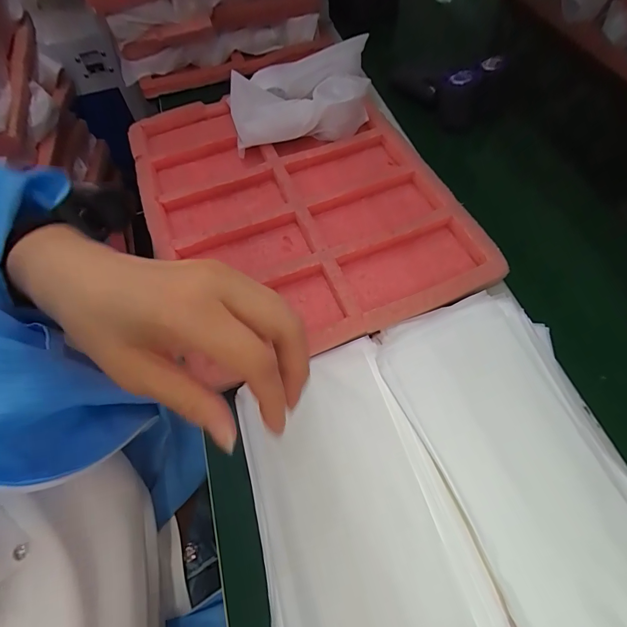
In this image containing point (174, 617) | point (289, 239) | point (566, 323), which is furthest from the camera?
point (566, 323)

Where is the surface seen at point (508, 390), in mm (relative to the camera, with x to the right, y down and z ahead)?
(162, 64, 312)

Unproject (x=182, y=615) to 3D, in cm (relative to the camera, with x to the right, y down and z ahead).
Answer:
(-11.4, 26.4, 32.7)

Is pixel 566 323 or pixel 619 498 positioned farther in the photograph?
pixel 566 323

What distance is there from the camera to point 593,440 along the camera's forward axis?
0.301 meters

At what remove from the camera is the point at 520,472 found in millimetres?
284

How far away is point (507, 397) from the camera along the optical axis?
31.0 cm

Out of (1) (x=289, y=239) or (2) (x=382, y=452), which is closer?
(2) (x=382, y=452)

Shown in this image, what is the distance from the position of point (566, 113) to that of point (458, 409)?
721mm

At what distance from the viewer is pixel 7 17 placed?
556 mm

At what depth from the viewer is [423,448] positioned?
0.302 m

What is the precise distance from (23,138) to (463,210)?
1.936 feet

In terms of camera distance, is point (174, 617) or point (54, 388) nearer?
point (54, 388)

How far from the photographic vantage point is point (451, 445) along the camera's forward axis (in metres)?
0.299

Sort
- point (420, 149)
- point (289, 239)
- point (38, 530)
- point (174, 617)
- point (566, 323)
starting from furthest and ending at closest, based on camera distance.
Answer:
point (420, 149), point (566, 323), point (289, 239), point (174, 617), point (38, 530)

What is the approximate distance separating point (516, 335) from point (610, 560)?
0.167m

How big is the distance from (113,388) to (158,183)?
0.351 m

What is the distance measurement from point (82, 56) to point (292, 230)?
64.3 cm

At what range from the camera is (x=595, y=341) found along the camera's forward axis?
48.6cm

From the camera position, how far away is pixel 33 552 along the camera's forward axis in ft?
0.653

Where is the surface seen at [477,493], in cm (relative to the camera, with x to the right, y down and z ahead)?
(12.3, 13.5, 28.1)

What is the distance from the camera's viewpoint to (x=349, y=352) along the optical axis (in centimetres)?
34.5

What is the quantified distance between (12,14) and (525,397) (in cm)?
86.6
